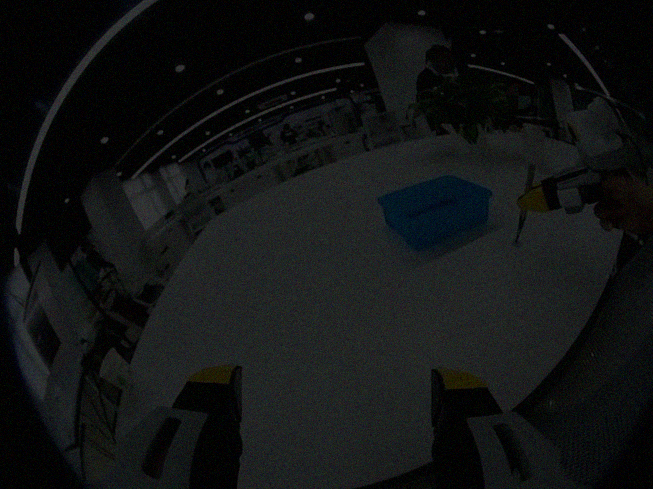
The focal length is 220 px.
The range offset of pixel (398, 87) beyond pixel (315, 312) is 2.14 meters.
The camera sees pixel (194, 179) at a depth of 4.14 meters.
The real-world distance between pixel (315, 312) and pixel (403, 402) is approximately 0.16 meters.
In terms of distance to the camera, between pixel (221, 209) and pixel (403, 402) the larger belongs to pixel (221, 209).
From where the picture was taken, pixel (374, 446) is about 0.13 meters away.
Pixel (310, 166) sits 4.27 meters from the camera.
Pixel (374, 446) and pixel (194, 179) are 5.85 meters apart.
